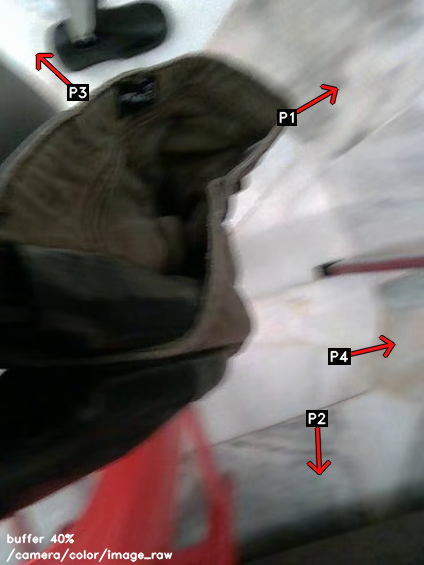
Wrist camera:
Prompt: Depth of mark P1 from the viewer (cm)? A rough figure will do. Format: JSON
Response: {"result_cm": 61}

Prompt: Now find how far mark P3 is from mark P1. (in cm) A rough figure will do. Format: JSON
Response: {"result_cm": 50}

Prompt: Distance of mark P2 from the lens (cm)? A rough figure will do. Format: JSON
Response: {"result_cm": 71}

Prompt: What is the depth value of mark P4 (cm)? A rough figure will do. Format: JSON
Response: {"result_cm": 67}

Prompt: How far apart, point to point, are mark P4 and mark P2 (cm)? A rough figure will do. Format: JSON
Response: {"result_cm": 29}

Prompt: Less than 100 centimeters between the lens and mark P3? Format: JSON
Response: {"result": true}

